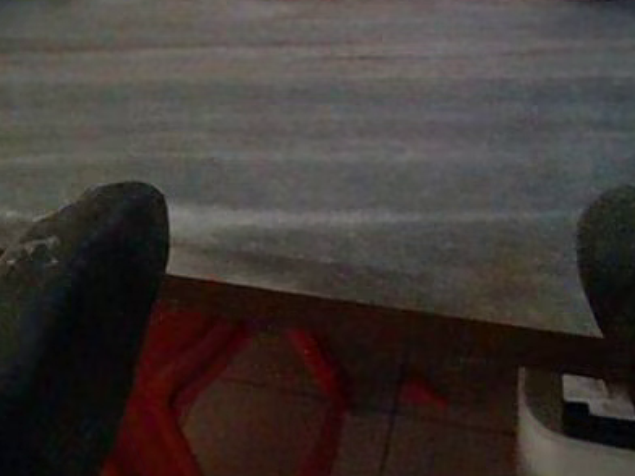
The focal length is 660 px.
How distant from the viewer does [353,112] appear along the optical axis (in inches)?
6.58

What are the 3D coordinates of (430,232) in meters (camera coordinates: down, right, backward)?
(-0.001, 0.023, -0.136)

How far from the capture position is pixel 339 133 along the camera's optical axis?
6.38 inches

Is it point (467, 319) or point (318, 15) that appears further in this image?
point (318, 15)

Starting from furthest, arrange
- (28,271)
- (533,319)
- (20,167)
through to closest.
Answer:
1. (20,167)
2. (533,319)
3. (28,271)

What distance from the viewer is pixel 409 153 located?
0.505 feet

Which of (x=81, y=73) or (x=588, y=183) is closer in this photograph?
(x=588, y=183)

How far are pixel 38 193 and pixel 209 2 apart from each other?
0.317 ft

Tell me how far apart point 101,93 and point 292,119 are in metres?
0.061

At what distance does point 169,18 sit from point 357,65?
0.074 meters

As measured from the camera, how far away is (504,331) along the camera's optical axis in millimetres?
125

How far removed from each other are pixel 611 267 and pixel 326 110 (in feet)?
0.314

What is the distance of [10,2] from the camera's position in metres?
0.243

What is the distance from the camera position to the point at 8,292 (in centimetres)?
6.7

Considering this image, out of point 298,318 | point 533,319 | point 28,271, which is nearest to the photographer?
point 28,271

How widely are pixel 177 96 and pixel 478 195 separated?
90 mm

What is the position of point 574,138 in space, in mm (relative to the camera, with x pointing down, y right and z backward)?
(-23, 60, -150)

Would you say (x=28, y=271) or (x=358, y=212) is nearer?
(x=28, y=271)

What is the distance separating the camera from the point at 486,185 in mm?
143

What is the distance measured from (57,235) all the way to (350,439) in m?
0.808

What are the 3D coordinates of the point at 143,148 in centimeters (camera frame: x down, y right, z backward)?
(-2.3, -4.4, -16.8)

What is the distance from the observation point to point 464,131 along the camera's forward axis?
15.6cm

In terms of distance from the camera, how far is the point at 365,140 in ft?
0.523
